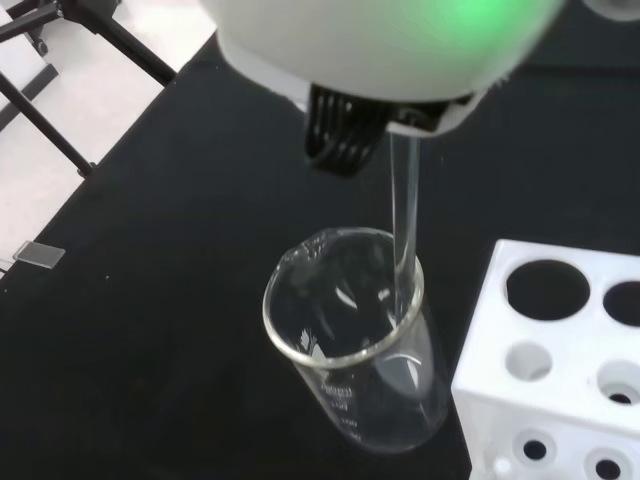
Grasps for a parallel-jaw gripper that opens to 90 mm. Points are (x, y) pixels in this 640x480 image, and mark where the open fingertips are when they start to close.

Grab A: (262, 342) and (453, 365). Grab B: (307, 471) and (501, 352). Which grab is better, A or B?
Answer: A

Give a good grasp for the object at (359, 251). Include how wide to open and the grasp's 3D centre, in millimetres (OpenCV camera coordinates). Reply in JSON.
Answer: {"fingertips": [[263, 368], [451, 284]], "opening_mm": 90, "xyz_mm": [15, 38, 267]}

